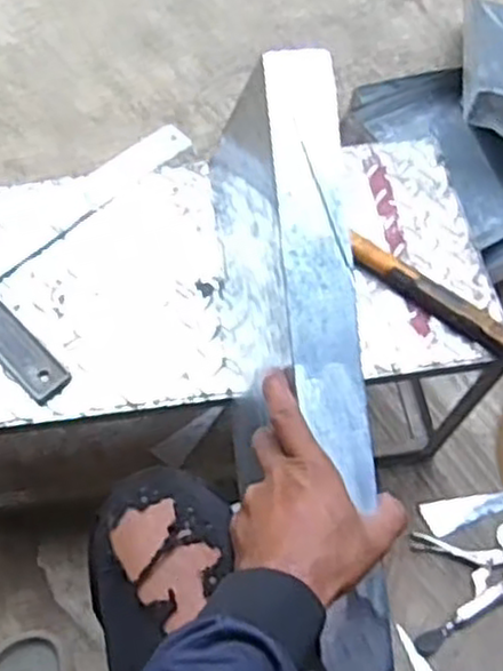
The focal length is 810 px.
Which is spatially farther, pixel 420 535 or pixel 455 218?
pixel 420 535

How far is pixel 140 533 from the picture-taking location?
543 millimetres

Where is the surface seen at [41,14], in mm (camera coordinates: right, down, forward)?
(-386, -591, 1456)

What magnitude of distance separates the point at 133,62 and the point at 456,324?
847 mm

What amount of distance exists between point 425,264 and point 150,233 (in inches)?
12.10

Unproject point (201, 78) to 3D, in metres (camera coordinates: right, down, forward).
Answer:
(-0.088, -0.450, 1.411)

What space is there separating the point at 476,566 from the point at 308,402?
1.972 feet

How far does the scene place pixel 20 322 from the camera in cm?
82.8

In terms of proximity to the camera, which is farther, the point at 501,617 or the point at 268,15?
the point at 268,15

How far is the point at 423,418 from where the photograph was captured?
114.8 centimetres

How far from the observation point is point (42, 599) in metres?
1.003

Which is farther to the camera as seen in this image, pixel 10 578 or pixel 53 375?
pixel 10 578

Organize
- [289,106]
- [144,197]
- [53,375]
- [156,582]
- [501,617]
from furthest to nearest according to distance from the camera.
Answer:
[501,617] > [144,197] > [53,375] > [289,106] > [156,582]

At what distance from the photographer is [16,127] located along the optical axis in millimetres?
1340

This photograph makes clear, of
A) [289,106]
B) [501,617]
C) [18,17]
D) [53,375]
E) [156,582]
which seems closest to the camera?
[156,582]

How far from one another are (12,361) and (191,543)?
1.156 ft

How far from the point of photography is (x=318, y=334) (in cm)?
57.8

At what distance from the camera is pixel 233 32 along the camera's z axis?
1.467 m

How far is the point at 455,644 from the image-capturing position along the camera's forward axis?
1030 millimetres

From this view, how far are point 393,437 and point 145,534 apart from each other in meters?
0.653

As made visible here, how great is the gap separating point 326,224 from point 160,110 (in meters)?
0.880

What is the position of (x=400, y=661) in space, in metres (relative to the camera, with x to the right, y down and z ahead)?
(0.178, 0.393, 1.007)

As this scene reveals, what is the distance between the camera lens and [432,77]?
4.244ft
